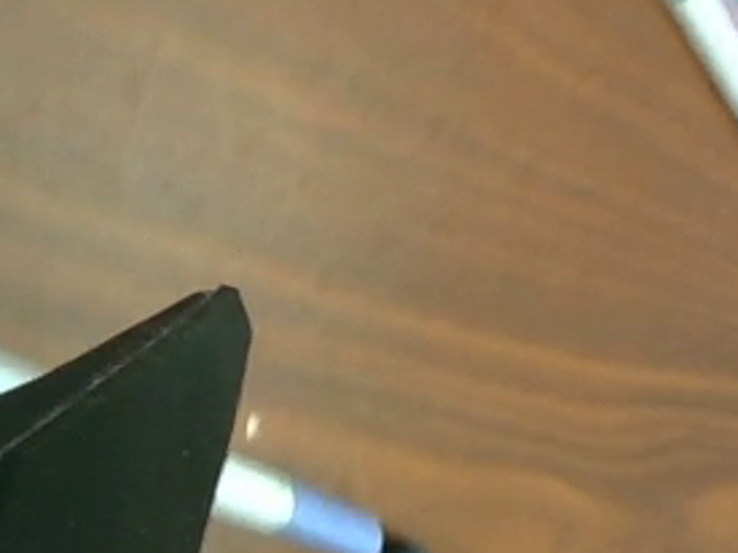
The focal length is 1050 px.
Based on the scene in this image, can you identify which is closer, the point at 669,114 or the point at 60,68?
the point at 60,68

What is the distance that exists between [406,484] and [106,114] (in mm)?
127

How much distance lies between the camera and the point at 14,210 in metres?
0.233

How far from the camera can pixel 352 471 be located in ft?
0.941

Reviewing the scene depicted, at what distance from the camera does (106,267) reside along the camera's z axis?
0.245m

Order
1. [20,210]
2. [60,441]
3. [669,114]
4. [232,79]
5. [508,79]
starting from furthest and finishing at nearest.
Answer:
[669,114] > [508,79] > [232,79] > [20,210] > [60,441]

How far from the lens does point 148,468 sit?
0.124 meters

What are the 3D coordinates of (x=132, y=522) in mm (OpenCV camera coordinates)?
(-24, 25, 120)

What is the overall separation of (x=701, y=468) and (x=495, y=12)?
18.2cm

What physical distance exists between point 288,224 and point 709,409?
18.3cm

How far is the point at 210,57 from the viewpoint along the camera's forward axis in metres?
0.251

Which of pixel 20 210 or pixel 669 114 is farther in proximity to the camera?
pixel 669 114

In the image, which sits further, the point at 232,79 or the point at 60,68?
the point at 232,79

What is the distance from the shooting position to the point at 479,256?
30.2 cm

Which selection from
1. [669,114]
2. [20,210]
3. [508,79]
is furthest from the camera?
[669,114]

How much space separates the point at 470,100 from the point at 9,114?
0.399 ft

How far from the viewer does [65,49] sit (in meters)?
0.234

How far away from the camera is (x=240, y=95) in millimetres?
256

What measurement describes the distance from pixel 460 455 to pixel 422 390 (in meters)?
0.024

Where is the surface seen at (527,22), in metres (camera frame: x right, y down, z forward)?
(0.046, -0.075, 0.302)

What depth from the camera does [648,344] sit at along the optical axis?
34.6 centimetres

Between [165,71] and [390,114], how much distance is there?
0.062 m

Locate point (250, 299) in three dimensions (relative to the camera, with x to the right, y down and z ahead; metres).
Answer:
(-0.027, 0.005, 0.265)
